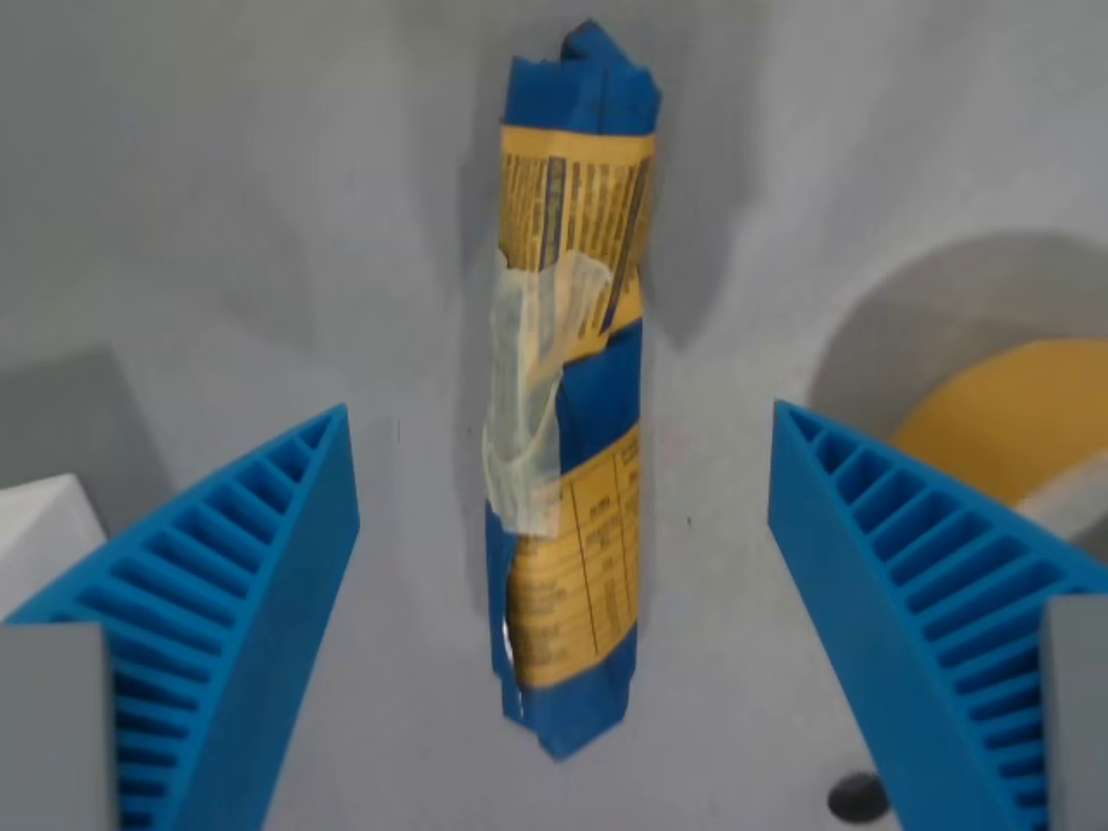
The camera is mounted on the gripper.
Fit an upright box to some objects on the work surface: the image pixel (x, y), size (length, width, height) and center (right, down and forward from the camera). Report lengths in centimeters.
- blue and yellow wrapper: [579, 127]; [14.8, 3.3, 3.7]; [0.2, 0.0, 22.2] cm

